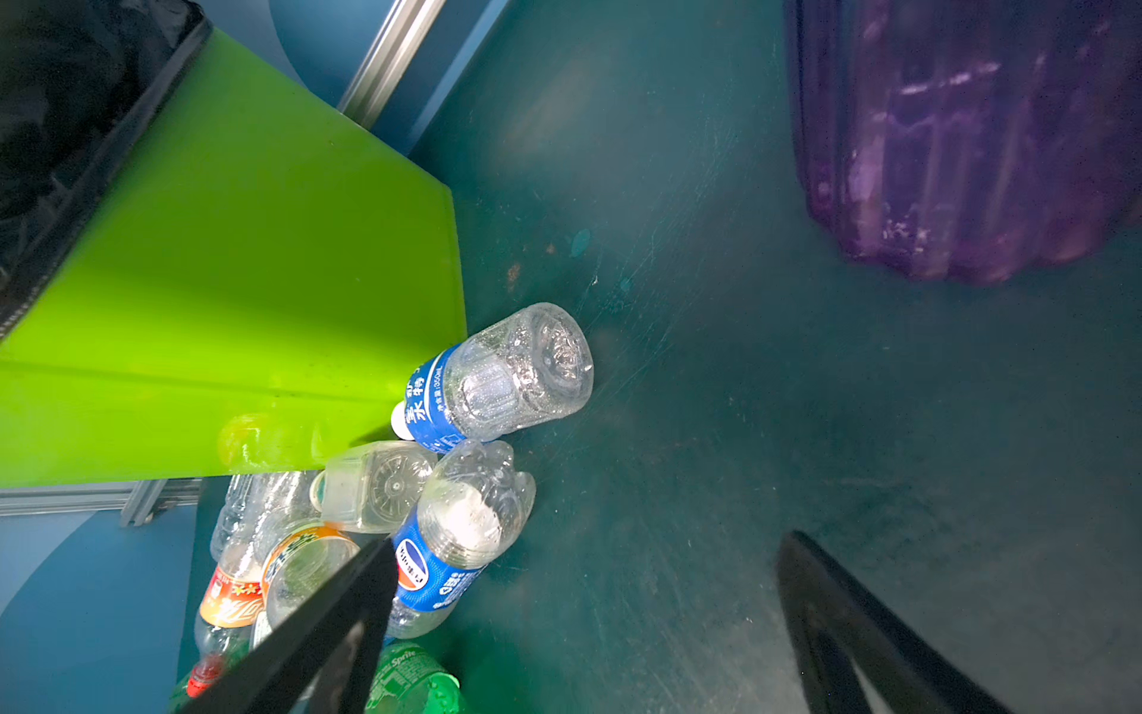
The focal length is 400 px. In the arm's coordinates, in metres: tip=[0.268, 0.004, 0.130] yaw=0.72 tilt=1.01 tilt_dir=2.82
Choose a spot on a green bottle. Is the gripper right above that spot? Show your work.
Green bottle: at (414, 688)
Going straight down, the gripper lands at: (735, 520)
Gap right in the image ≈ -0.192 m
Gap up in the image ≈ -0.091 m
Image right, in the arm's axes = (cos(yaw), sin(yaw)) = (cos(0.72), sin(0.72)) = (0.752, 0.659)
Image up, in the arm's axes = (-sin(yaw), cos(yaw)) = (-0.659, 0.752)
Move = gap right · image right + gap up · image up = -0.192 · (0.752, 0.659) + (-0.091) · (-0.659, 0.752) = (-0.084, -0.195) m
Target = tip + move = (0.268, 0.004) + (-0.084, -0.195) = (0.184, -0.191) m
Distance to move = √((-0.084)² + (-0.195)²) = 0.212 m
Lined up (within 0.02 m)? 0.212 ≥ 0.02, so no
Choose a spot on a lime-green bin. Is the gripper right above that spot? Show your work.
Lime-green bin: at (244, 308)
Going straight down, the gripper lands at: (735, 520)
Gap right in the image ≈ -0.198 m
Gap up in the image ≈ 0.100 m
Image right, in the arm's axes = (cos(yaw), sin(yaw)) = (cos(0.72), sin(0.72)) = (0.752, 0.659)
Image up, in the arm's axes = (-sin(yaw), cos(yaw)) = (-0.659, 0.752)
Move = gap right · image right + gap up · image up = -0.198 · (0.752, 0.659) + 0.100 · (-0.659, 0.752) = (-0.215, -0.055) m
Target = tip + move = (0.268, 0.004) + (-0.215, -0.055) = (0.053, -0.051) m
Distance to move = √((-0.215)² + (-0.055)²) = 0.222 m
Lined up (within 0.02 m)? 0.222 ≥ 0.02, so no
